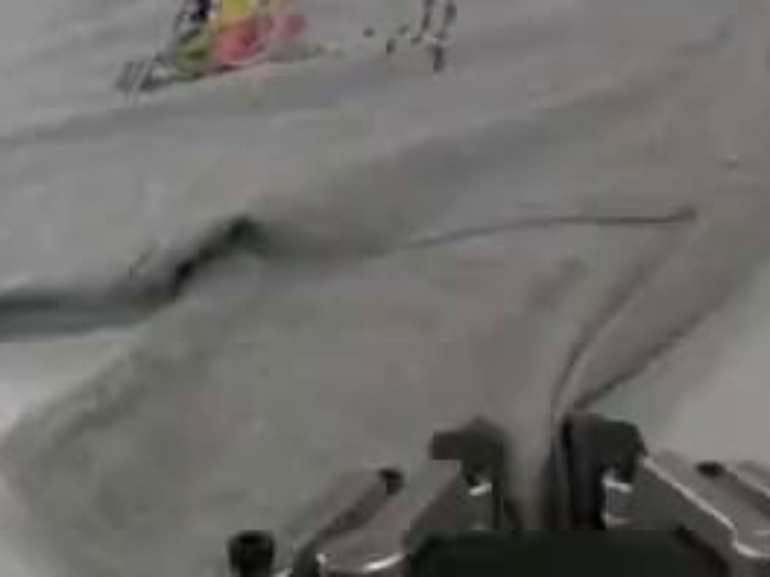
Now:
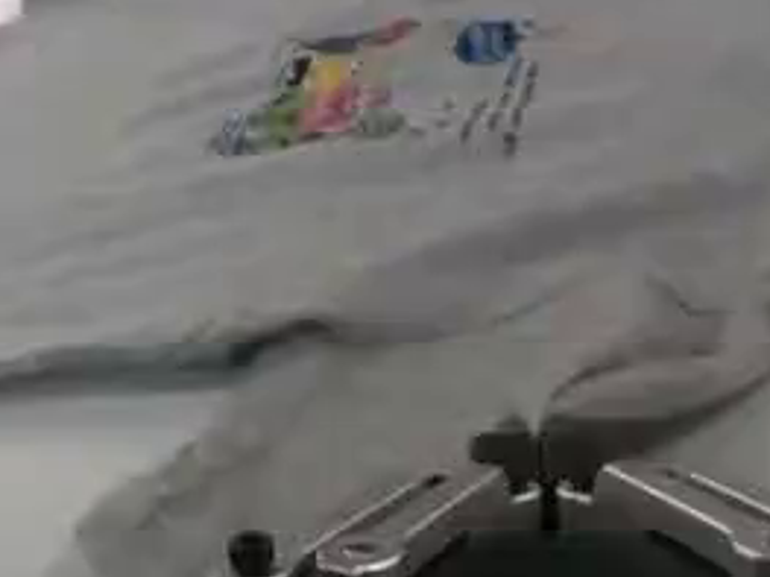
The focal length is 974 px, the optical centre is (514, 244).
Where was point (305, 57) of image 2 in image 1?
out of view
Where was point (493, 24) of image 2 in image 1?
out of view
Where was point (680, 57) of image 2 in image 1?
out of view
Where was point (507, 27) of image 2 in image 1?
out of view
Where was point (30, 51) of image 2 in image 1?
out of view
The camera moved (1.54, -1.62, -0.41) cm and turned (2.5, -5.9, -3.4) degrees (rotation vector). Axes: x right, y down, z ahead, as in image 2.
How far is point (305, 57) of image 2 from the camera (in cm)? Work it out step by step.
Same point in image 1: out of view, so can't triangulate
Estimated depth ≈ 51.8 cm
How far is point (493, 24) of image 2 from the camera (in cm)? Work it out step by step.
Same point in image 1: out of view, so can't triangulate
Estimated depth ≈ 51.2 cm
